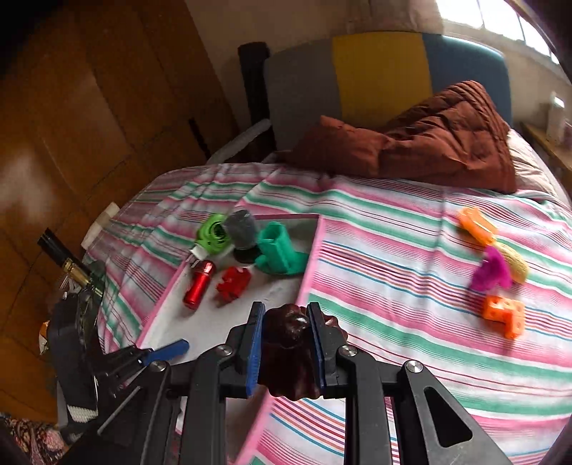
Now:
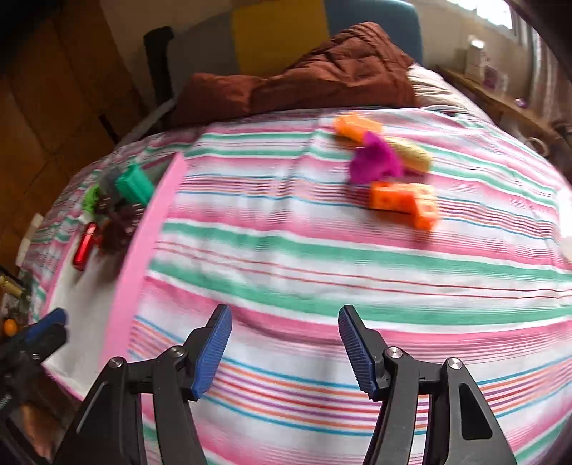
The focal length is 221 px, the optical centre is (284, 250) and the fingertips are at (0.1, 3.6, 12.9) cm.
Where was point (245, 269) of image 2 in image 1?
[389, 361]
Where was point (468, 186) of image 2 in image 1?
[545, 295]
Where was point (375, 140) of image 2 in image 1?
[496, 254]
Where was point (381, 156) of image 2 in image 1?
[499, 273]
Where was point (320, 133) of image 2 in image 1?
[446, 223]
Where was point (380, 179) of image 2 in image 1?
[492, 290]
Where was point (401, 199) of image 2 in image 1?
[503, 314]
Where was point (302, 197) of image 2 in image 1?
[437, 299]
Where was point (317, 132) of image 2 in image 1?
[444, 221]
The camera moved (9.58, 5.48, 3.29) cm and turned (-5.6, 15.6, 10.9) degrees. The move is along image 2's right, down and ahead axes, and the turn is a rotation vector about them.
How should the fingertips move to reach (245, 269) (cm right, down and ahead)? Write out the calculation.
In image 1: (389, 361)
Lens distortion: too large to triangulate
Depth by eye ≈ 16.9 cm
Right of the camera = (x - centre x) × depth / focal length = (245 - 284) × 16.9 / 221 = -3.0 cm
Down from the camera = (y - centre y) × depth / focal length = (269 - 250) × 16.9 / 221 = 1.5 cm
From the fingertips = (right, down, depth) - fingertips = (-3.0, 1.5, 16.9) - (0.1, 3.6, 12.9) = (-3.1, -2.1, 4.0) cm
Is that point where the fingertips would close? no
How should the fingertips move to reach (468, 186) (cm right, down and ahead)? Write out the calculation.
In image 1: (545, 295)
Lens distortion: too large to triangulate
Depth by eye ≈ 18.2 cm
Right of the camera ≈ 21.4 cm
Down from the camera ≈ -7.4 cm
From the fingertips = (right, down, depth) - fingertips = (21.4, -7.4, 18.2) - (0.1, 3.6, 12.9) = (21.3, -11.0, 5.3) cm
Is that point where the fingertips would close? no
